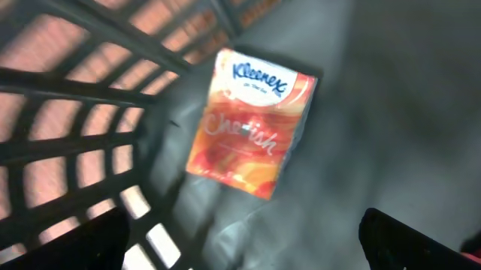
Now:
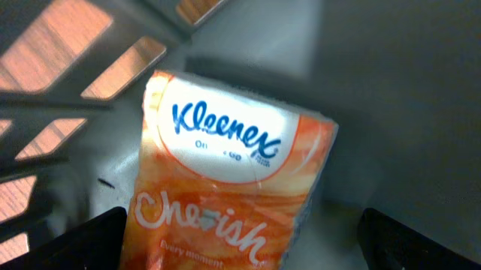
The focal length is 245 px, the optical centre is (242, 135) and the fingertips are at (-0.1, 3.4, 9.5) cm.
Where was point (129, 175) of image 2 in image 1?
[190, 119]
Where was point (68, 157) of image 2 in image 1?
[159, 102]
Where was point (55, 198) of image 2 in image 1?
[146, 129]
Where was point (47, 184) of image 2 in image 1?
[144, 119]
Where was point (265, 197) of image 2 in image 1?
[277, 117]
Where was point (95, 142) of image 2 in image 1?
[173, 96]
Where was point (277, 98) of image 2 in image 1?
[285, 66]
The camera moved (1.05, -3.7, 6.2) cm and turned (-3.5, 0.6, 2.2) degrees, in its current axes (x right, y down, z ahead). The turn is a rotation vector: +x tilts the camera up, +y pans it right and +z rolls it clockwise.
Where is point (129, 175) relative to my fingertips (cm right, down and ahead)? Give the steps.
In image 1: (190, 119)
Lens distortion: small
With the camera's turn undone = (190, 119) rotated by (3.5, -0.6, -2.2) degrees = (186, 106)
Disparity in y = 106 - 175 = -69 px
Pixels from centre = 106 - 135 = -29 px
Depth = (focal length * move down - pixels from centre * move ahead) / disparity = (245 * (-3.7) - (-29) * 6.2) / (-69) = (-906.5 - (-179.8)) / (-69) = -726.7 / (-69) = 10.5 cm
Right of the camera = (x - centre x) * depth / focal length = (129 - 242) * 10.5 / 245 = -4.8 cm
Down from the camera = (y - centre y) * depth / focal length = (175 - 135) * 10.5 / 245 = 1.7 cm
From the fingertips = (right, down, depth) - fingertips = (-4.8, 1.7, 10.5) - (-0.1, 3.4, 9.5) = (-4.7, -1.7, 1.0) cm
Between the fingers? no
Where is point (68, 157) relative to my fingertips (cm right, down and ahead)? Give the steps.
In image 1: (159, 102)
Lens distortion: small
With the camera's turn undone = (159, 102) rotated by (3.5, -0.6, -2.2) degrees = (154, 90)
Disparity in x = 154 - 68 = 86 px
Pixels from centre = 154 - 242 = -88 px
Depth = (focal length * move right - pixels from centre * move ahead) / disparity = (245 * 1.05 - (-88) * 6.2) / 86 = (257.25 - (-545.6)) / 86 = 802.85 / 86 = 9.3 cm
Right of the camera = (x - centre x) * depth / focal length = (68 - 242) * 9.3 / 245 = -6.6 cm
Down from the camera = (y - centre y) * depth / focal length = (157 - 135) * 9.3 / 245 = 0.8 cm
From the fingertips = (right, down, depth) - fingertips = (-6.6, 0.8, 9.3) - (-0.1, 3.4, 9.5) = (-6.5, -2.6, -0.2) cm
Between the fingers? no
